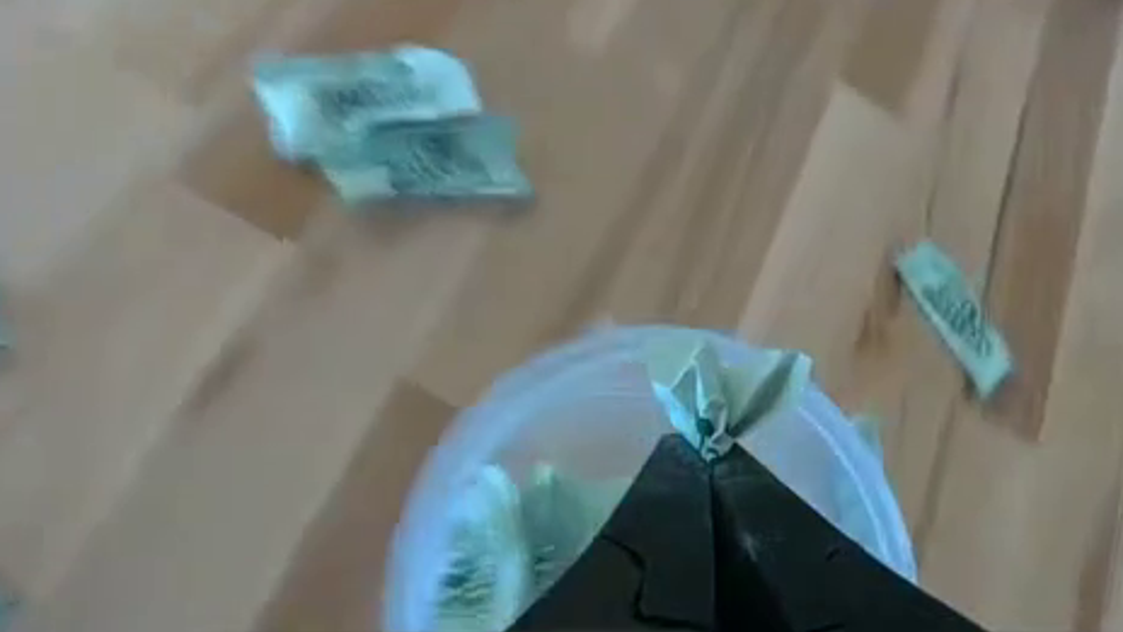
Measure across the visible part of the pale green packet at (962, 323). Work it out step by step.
True size ≈ 6.1 cm
Edge pixels: (912, 250), (1002, 379)
Size in pixels = sqrt((1002 - 912)^2 + (379 - 250)^2) = 157 px
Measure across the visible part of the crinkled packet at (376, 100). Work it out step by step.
True size ≈ 6.5 cm
Edge pixels: (264, 111), (478, 92)
Size in pixels = sqrt((478 - 264)^2 + (111 - 92)^2) = 215 px
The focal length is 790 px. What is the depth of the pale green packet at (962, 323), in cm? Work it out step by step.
Distance = focal length * true size / size in pixels = 790 * 6.1 / 157 = 30.7 cm
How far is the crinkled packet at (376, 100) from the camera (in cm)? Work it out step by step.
Distance = focal length * true size / size in pixels = 790 * 6.5 / 215 = 23.9 cm
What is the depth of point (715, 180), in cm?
28.3
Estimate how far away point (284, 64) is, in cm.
23.5
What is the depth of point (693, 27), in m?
0.300
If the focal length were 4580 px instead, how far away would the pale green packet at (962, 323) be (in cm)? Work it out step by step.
Distance = focal length * true size / size in pixels = 4580 * 6.1 / 157 = 177.9 cm
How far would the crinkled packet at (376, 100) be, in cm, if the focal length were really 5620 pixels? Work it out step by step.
Distance = focal length * true size / size in pixels = 5620 * 6.5 / 215 = 169.9 cm
